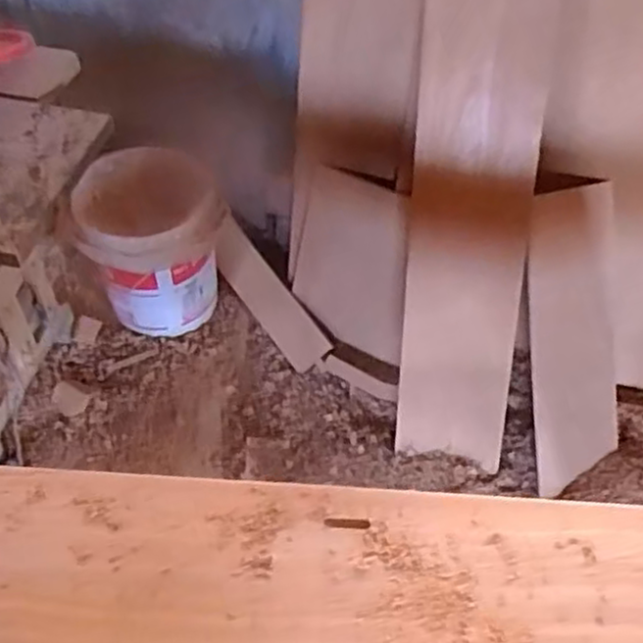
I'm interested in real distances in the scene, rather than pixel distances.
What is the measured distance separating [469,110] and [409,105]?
29.1 centimetres

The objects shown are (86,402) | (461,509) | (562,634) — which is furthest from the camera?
(86,402)

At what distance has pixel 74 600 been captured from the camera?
58.5cm

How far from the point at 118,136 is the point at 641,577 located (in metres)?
1.71

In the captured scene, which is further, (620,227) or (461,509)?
(620,227)

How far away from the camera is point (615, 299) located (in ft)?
5.33

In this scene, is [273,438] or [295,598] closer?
[295,598]

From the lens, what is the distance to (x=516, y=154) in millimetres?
1299

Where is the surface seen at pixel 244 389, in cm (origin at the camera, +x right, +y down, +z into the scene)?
(-18.9, 16.7, 178.9)

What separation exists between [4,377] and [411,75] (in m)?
1.06

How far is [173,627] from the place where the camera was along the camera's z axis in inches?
22.58

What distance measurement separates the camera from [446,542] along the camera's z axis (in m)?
0.63

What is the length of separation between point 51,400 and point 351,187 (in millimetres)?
857

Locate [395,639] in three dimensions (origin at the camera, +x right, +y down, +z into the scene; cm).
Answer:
(5.8, 25.1, 57.5)

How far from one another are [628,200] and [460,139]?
41.6 cm

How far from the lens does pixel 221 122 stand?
1901 mm

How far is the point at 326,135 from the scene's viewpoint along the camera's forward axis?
1.64 meters

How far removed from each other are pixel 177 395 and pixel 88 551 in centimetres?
117.5

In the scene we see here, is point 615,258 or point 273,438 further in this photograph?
point 273,438

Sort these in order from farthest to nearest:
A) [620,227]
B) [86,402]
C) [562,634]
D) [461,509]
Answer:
1. [86,402]
2. [620,227]
3. [461,509]
4. [562,634]

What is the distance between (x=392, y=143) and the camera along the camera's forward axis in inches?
61.45

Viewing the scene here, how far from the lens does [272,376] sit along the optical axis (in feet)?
5.93

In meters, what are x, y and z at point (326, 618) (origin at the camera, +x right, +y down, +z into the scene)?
(0.004, 0.239, 0.583)
